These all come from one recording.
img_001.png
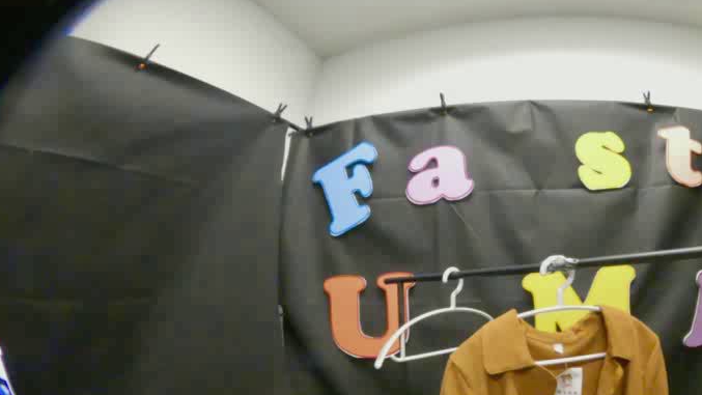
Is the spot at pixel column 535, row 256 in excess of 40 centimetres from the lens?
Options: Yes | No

Yes

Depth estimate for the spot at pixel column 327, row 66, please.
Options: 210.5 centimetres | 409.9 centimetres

210.5 centimetres

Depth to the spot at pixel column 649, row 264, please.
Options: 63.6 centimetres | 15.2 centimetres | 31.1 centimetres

63.6 centimetres

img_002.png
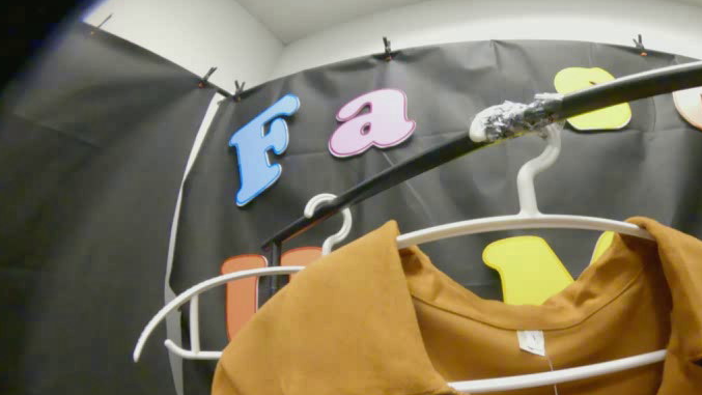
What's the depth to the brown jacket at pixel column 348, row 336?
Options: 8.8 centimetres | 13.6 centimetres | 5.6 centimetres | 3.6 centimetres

13.6 centimetres

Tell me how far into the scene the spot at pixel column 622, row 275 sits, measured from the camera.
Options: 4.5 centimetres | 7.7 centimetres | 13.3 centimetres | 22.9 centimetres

13.3 centimetres

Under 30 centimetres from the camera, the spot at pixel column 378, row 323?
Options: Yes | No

Yes

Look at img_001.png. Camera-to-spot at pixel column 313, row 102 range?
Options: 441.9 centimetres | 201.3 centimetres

201.3 centimetres

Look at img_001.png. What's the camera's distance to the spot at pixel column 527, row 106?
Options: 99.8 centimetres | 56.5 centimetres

99.8 centimetres

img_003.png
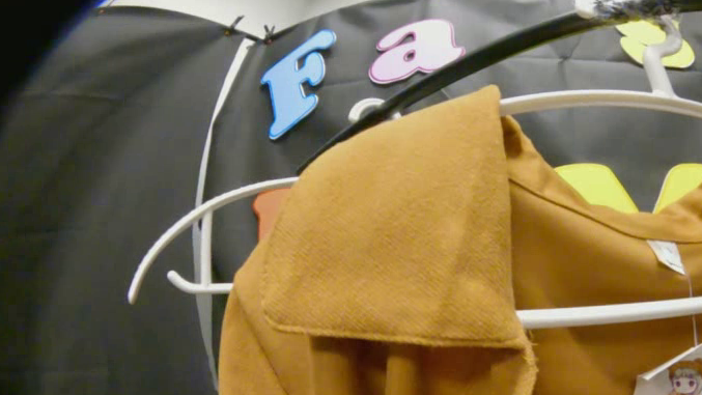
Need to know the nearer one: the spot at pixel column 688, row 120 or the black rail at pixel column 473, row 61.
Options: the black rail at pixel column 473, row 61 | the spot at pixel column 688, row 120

the black rail at pixel column 473, row 61

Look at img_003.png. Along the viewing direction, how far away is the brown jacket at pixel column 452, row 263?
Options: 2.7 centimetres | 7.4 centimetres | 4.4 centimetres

7.4 centimetres

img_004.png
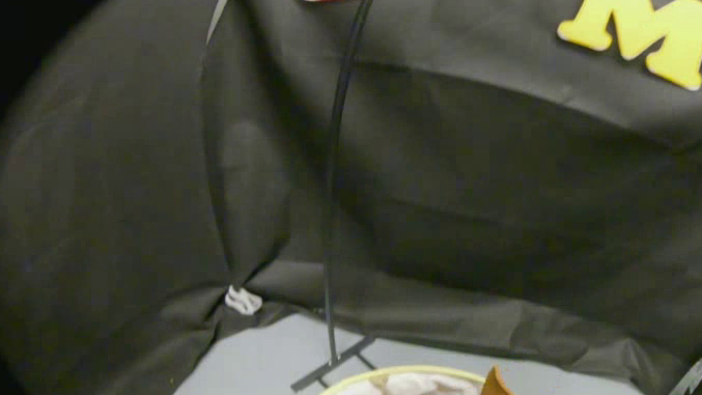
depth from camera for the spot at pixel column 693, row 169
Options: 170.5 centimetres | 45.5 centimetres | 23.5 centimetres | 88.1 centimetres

45.5 centimetres

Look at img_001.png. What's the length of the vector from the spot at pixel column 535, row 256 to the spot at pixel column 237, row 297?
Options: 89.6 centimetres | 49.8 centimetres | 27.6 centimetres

89.6 centimetres

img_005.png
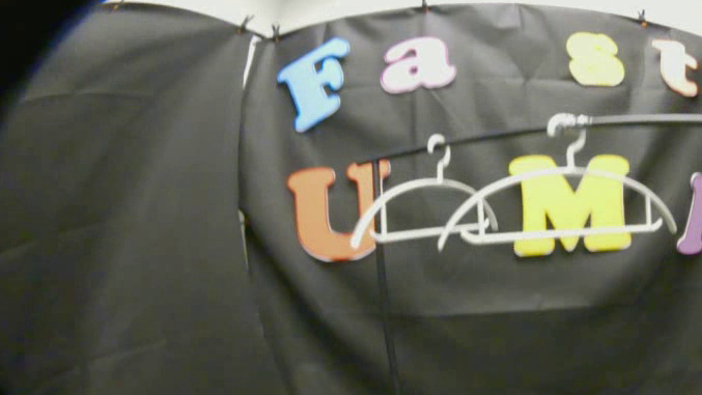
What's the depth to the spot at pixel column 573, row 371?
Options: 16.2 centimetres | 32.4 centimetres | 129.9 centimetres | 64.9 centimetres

64.9 centimetres

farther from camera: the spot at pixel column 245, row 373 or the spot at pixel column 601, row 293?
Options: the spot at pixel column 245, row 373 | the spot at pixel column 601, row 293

the spot at pixel column 245, row 373

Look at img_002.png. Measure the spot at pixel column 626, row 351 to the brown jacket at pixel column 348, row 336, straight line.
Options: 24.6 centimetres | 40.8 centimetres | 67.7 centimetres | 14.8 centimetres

14.8 centimetres

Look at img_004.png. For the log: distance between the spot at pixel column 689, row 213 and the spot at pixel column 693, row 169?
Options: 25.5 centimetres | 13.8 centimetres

13.8 centimetres

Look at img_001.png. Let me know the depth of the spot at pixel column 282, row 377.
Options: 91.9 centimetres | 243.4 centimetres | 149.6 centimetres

91.9 centimetres

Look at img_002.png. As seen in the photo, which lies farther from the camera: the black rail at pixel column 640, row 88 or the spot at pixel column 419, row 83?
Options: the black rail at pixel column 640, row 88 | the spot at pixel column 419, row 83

the spot at pixel column 419, row 83

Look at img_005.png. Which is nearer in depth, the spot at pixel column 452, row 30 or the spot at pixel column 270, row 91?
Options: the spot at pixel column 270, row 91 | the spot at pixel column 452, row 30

the spot at pixel column 452, row 30

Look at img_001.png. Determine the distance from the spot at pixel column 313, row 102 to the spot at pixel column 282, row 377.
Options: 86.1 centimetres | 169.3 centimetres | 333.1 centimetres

169.3 centimetres

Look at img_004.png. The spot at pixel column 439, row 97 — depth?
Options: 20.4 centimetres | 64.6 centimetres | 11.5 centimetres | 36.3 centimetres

64.6 centimetres

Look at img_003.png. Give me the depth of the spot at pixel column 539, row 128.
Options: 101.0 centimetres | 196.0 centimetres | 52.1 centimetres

52.1 centimetres

